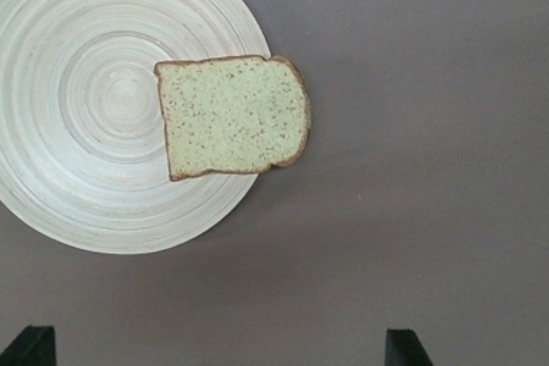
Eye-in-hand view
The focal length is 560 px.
Were the photo reflected across its vertical midline, where would the light-wood plate at (x=67, y=108) end up, left or right? Format: JSON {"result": "right"}
Which side should I shove the light-wood plate at (x=67, y=108) from, right or left, so it slides out of the frame across the closer side edge? Format: JSON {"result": "right"}
